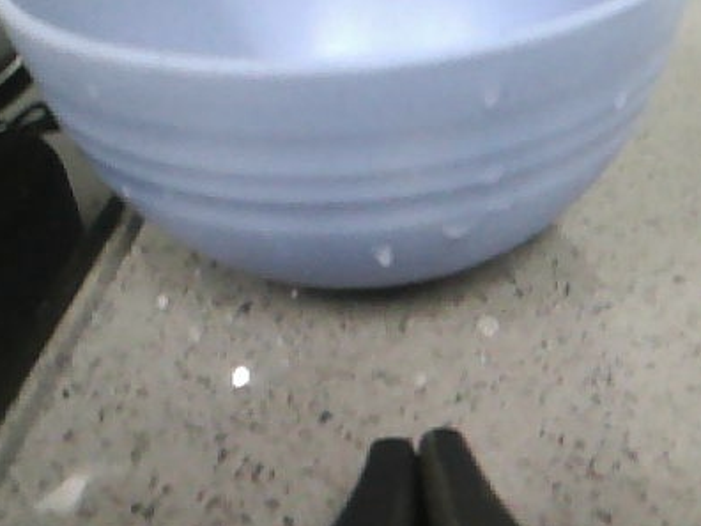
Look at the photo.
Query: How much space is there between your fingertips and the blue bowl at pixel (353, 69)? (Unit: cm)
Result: 6.4
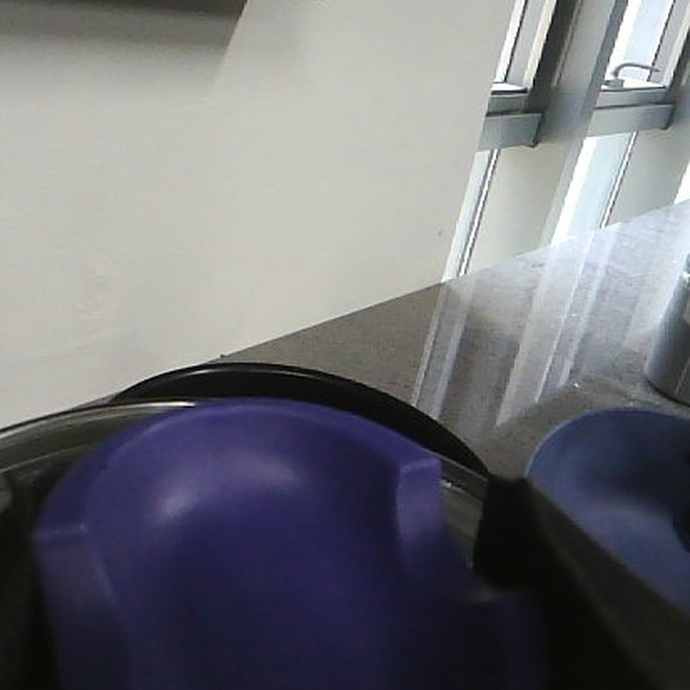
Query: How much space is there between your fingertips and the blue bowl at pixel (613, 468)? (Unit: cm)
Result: 41.7
